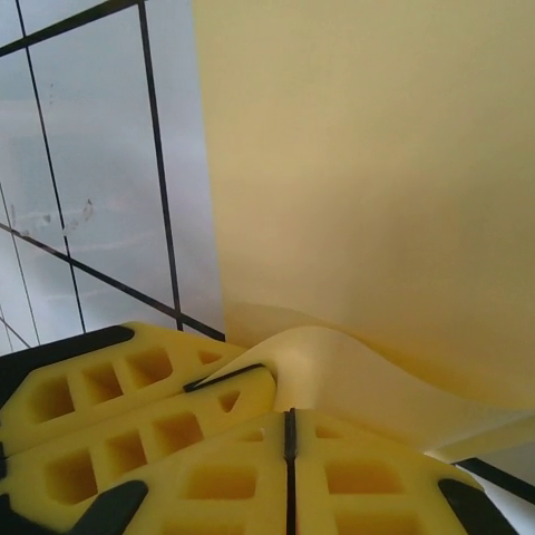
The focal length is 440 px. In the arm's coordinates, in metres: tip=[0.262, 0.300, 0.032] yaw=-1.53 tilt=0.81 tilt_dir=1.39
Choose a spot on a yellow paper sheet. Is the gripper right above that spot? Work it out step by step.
Yellow paper sheet: pixel (424, 162)
Going straight down, the gripper lands at: (344, 399)
Offset right in the image ≈ 0.016 m
Offset up in the image ≈ 0.055 m
Image right, in the arm's axes = (cos(yaw), sin(yaw)) = (cos(-1.53), sin(-1.53)) = (0.041, -0.999)
Image up, in the arm's axes = (-sin(yaw), cos(yaw)) = (0.999, 0.041)
Move = offset right · image right + offset up · image up = 0.016 · (0.041, -0.999) + 0.055 · (0.999, 0.041) = (0.056, -0.014) m
New position = tip + move = (0.262, 0.300) + (0.056, -0.014) = (0.318, 0.286) m
Distance to move = √(0.056² + (-0.014)²) = 0.058 m
Lined up (within 0.02 m)? 0.058 ≥ 0.02, so no
